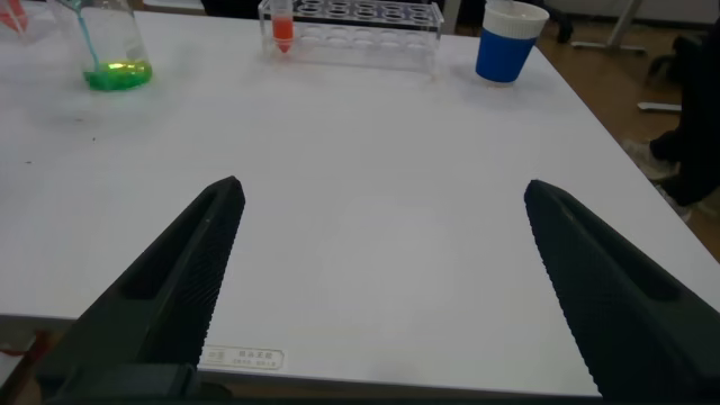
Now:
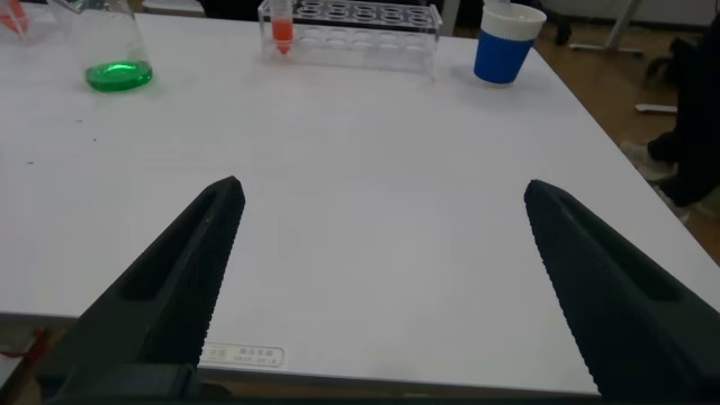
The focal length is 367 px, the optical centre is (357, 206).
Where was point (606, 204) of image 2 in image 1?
[609, 204]
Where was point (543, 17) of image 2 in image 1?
[546, 15]
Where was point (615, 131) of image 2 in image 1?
[617, 129]
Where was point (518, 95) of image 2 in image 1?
[520, 94]
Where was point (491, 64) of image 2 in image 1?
[493, 63]
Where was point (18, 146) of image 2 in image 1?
[17, 146]
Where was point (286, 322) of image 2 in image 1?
[285, 324]
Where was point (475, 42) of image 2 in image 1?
[477, 40]
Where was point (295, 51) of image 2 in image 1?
[295, 49]
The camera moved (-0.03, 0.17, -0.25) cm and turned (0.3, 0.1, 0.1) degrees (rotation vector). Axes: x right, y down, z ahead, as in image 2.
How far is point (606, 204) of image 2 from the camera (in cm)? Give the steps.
Same point in image 1: (609, 204)
Lens distortion: small
With the camera's turn undone = (609, 204) rotated by (-0.3, -0.1, -0.1) degrees = (608, 205)
Parallax in x = 608 - 606 = 2 px, too small to triangulate
Depth ≈ 34.1 cm
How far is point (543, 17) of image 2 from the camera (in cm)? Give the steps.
Same point in image 1: (546, 15)
Lens distortion: small
With the camera's turn undone = (546, 15) rotated by (-0.3, -0.1, -0.1) degrees = (544, 17)
Parallax in x = 544 - 543 = 1 px, too small to triangulate
Depth ≈ 45.3 cm
